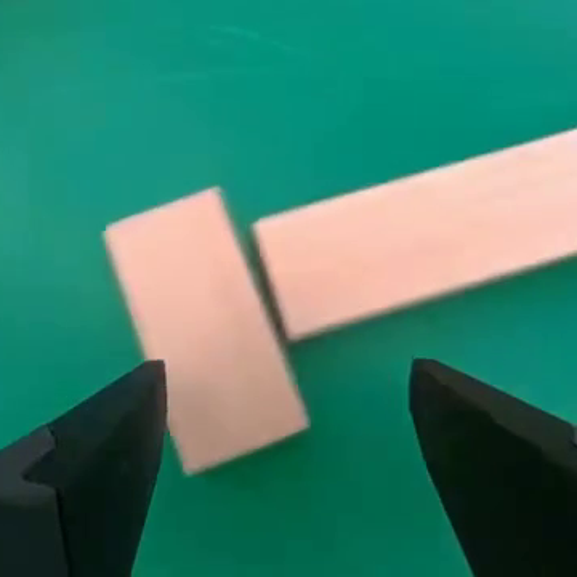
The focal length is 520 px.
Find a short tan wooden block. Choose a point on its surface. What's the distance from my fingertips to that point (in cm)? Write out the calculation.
Where the fingertips would meet: at (288, 380), depth ~ 10.9 cm
Short tan wooden block: at (204, 327), depth ~ 11.1 cm
Forward = object depth - fingertip depth = 11.1 - 10.9 = 0.2 cm
Right of the fingertips ~ -1.8 cm
Down from the fingertips ~ -1.1 cm
Distance = sqrt(forward**2 + right**2 + down**2) = sqrt(0.2**2 + (-1.8)**2 + (-1.1)**2) = 2.1 cm
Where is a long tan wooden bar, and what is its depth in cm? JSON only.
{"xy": [497, 215], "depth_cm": 11.2}
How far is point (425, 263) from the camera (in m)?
0.111
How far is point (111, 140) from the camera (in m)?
0.135
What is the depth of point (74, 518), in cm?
6.2
